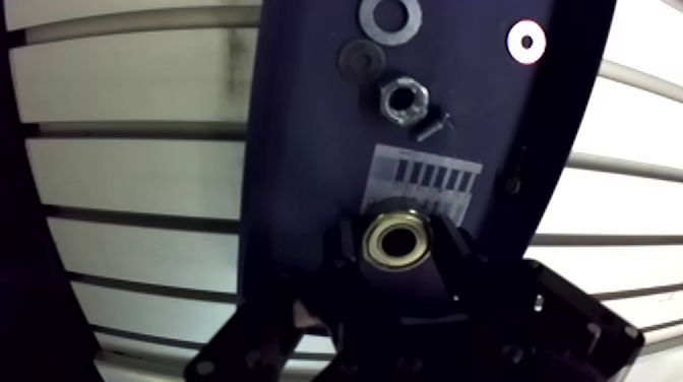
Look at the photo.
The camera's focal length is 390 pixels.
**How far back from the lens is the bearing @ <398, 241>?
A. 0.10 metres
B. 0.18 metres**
B

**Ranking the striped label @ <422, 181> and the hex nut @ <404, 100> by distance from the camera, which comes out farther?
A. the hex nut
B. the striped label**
B

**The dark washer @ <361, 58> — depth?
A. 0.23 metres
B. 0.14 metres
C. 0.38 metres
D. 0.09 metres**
B

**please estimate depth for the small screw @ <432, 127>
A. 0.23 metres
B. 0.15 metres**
B

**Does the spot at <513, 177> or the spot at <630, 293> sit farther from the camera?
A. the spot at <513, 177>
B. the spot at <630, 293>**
B

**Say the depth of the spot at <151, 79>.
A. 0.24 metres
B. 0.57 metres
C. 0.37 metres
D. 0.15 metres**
D

